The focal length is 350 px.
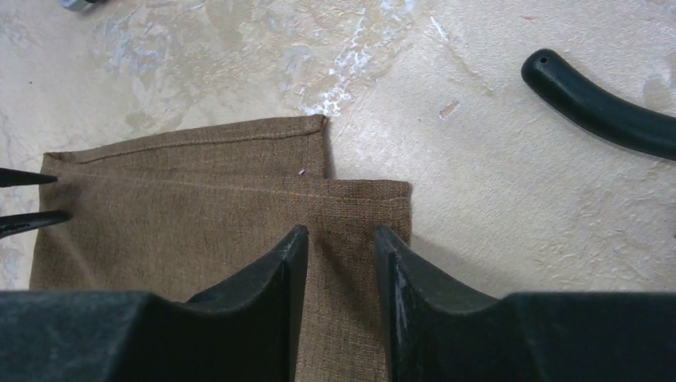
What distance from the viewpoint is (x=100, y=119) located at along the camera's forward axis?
9.42 inches

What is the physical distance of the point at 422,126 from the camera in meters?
0.15

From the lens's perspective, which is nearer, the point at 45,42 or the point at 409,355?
the point at 409,355

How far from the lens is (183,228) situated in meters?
0.20

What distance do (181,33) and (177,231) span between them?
0.394ft

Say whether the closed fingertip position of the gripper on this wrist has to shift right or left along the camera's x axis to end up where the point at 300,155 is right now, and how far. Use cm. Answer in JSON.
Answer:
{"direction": "left", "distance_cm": 2.0}

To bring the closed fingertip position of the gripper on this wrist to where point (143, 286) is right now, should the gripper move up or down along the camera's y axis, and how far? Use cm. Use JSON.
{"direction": "down", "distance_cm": 3.9}

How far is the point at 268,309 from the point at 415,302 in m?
0.03

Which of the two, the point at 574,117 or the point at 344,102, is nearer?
the point at 574,117

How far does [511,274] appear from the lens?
5.22 inches

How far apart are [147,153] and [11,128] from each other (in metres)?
0.18

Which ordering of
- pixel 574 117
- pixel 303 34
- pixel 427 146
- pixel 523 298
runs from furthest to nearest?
pixel 303 34 → pixel 427 146 → pixel 574 117 → pixel 523 298

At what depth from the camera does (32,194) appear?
0.892ft

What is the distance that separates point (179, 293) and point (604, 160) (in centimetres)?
21.3

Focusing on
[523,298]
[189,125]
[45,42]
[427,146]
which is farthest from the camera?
[45,42]

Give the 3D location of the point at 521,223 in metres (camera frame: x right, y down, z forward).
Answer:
(0.068, 0.010, 0.132)

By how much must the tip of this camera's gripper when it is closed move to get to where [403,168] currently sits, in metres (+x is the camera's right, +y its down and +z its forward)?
(0.027, -0.028, 0.002)

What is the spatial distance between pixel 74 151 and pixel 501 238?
0.28m

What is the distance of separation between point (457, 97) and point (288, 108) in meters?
0.08

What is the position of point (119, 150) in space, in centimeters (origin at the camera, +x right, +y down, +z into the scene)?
(-14.7, -3.0, 22.4)

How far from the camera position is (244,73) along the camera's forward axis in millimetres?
189

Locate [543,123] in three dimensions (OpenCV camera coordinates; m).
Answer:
(0.075, -0.028, 0.130)

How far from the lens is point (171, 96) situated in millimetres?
211

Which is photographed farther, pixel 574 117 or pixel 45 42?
pixel 45 42

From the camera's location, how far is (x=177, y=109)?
0.21 m

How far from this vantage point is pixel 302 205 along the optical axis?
0.541 feet

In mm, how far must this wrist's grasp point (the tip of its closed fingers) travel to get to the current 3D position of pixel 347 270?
19
